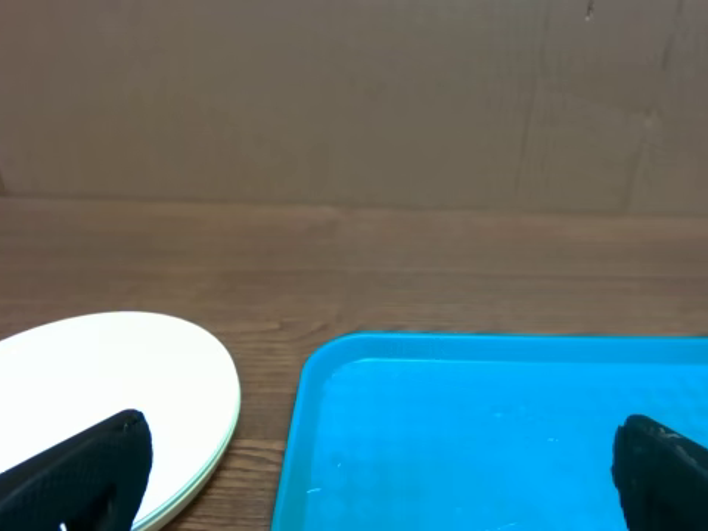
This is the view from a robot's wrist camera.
The camera depth at point x=618, y=101 is 54 cm.
As the crow flies, point x=270, y=267 to point x=191, y=183 is 22 cm.
Measured in 3D, the distance from point x=213, y=497 to point x=257, y=463 is 3 cm.
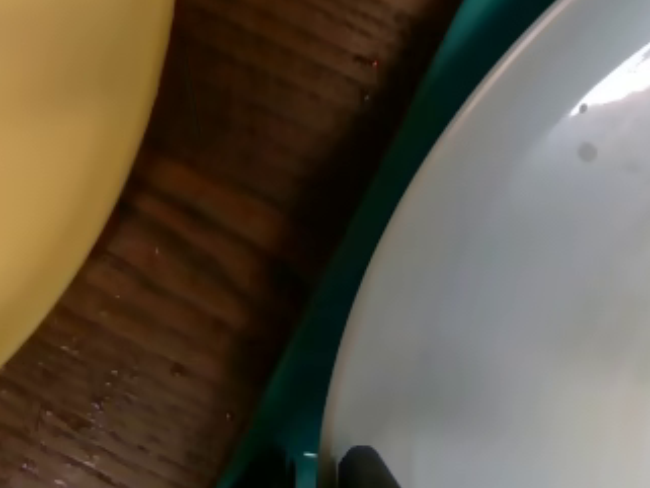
The camera depth at point x=642, y=304 is 11 cm.
As the crow flies, point x=410, y=250 to point x=282, y=369 is 3 cm.
Measured in 3D, the distance from point x=563, y=183 to point x=27, y=35 is 9 cm.
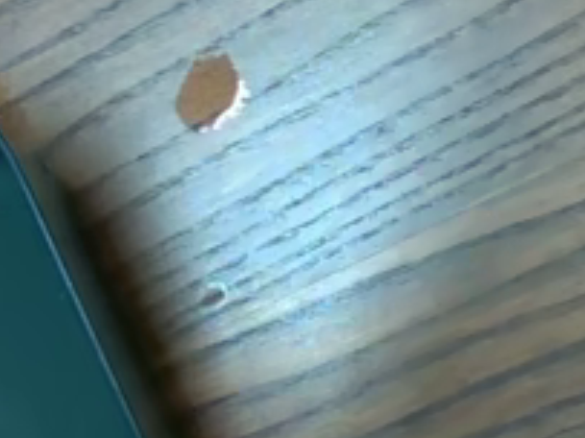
The camera depth at point x=563, y=133 is 18 cm.
As the crow flies, point x=113, y=206 to point x=157, y=131 is 2 cm.
Measured in 3D, the distance from point x=56, y=44 to point x=367, y=217 is 7 cm.
